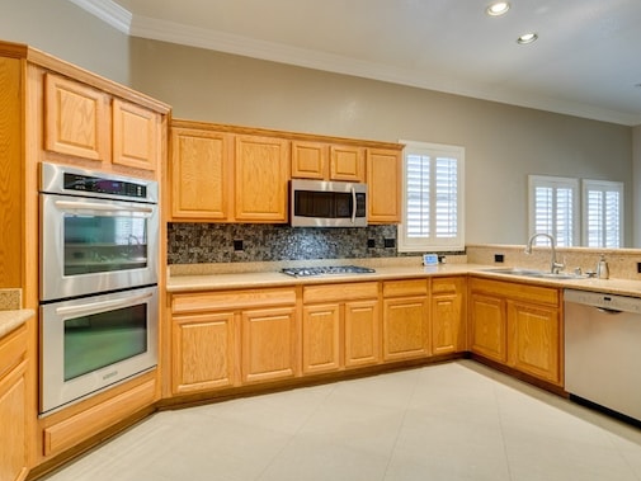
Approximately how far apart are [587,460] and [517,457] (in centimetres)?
38

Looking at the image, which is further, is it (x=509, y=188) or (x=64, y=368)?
(x=509, y=188)

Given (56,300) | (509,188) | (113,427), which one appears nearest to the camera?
(56,300)

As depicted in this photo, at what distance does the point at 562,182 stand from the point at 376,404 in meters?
4.43

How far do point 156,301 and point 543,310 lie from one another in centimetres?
296

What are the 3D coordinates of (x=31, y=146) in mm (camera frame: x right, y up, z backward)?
(-1475, 480, -1881)

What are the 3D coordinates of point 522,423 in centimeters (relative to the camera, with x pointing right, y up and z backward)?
(136, -123, -260)

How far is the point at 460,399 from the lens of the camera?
2.97 meters

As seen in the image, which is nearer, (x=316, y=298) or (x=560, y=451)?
(x=560, y=451)

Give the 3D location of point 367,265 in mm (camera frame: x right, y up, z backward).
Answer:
(499, -266, -4039)

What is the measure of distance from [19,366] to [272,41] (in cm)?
318

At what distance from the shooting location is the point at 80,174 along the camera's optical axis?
2091 millimetres

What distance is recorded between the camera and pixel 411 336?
3533 mm

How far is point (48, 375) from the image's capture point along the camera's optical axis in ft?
6.48

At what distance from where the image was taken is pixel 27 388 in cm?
187

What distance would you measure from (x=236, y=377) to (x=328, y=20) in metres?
3.03

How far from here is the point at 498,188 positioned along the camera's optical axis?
4876 millimetres

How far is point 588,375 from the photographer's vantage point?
9.10ft

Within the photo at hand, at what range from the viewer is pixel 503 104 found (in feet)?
16.1

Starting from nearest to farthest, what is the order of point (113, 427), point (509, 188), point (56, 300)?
point (56, 300), point (113, 427), point (509, 188)

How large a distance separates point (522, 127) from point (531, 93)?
45 cm

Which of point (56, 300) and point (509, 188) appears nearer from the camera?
point (56, 300)

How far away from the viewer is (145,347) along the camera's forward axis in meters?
2.54
